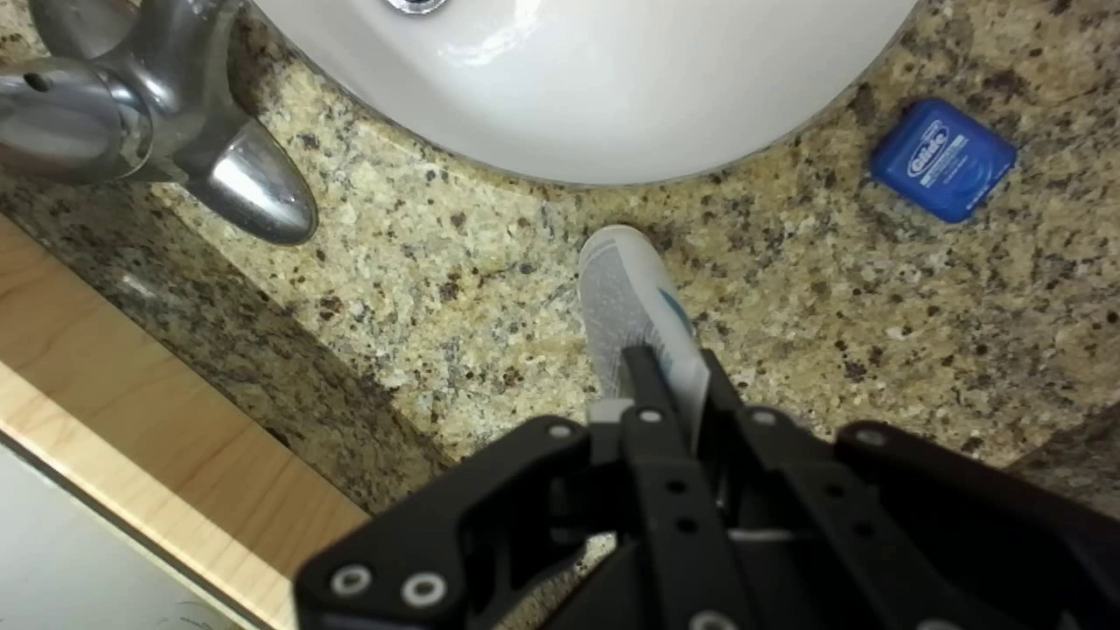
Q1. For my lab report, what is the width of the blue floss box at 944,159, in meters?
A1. About 0.050 m

